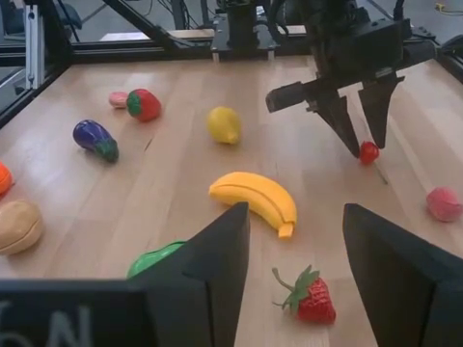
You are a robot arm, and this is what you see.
From the camera's view, a person staring at the pear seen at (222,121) hears 'look at the red strawberry seen at (310,303)'. Which way do they turn, right or left?
Answer:
right
In the picture, if the pear slid a little to the right, would the sideways gap between the pear and the red strawberry seen at (310,303) widen?
Answer:
no
Turn the image a quarter turn counterclockwise. Which of the red strawberry seen at (310,303) or the banana would then be further left?
Answer:
the banana
If the gripper ignored the item closer to the image's bottom edge, which of the pear or the red strawberry seen at (310,303) would it pick?
Answer:
the pear
